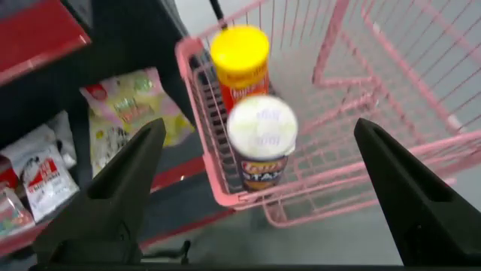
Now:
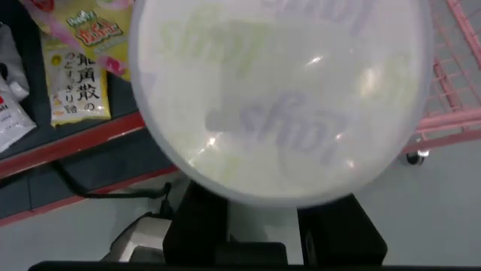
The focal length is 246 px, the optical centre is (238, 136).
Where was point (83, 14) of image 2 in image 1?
[126, 101]
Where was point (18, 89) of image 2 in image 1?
[68, 159]
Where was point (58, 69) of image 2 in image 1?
[101, 141]
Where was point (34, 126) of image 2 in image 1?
[78, 189]
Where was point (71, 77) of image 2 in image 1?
[110, 147]
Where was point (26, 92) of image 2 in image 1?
[74, 161]
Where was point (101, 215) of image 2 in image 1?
out of view
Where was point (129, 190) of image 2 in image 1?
[150, 251]
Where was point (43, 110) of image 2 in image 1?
[86, 175]
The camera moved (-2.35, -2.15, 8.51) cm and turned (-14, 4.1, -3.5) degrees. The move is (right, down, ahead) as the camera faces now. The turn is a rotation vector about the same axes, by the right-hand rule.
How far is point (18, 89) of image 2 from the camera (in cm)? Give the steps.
Same point in image 1: (68, 159)
Lens distortion: small
With the camera's turn undone = (68, 159) rotated by (14, -4.1, 3.5) degrees = (39, 86)
Disparity in x = 39 − 18 = 21 px
Pixels from centre = 39 − 238 = -199 px
Depth = (focal length × move right − pixels from centre × move ahead) ÷ disparity = (246 × (-2.35) − (-199) × 8.51) ÷ 21 = (-578.1 − (-1693.49)) ÷ 21 = 1115.39 ÷ 21 = 53.1 cm
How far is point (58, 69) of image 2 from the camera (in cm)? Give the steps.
Same point in image 1: (101, 141)
Lens distortion: small
With the camera's turn undone = (101, 141) rotated by (14, -4.1, 3.5) degrees = (74, 69)
Disparity in x = 74 − 58 = 16 px
Pixels from centre = 74 − 238 = -164 px
Depth = (focal length × move right − pixels from centre × move ahead) ÷ disparity = (246 × (-2.35) − (-164) × 8.51) ÷ 16 = (-578.1 − (-1395.64)) ÷ 16 = 817.54 ÷ 16 = 51.1 cm
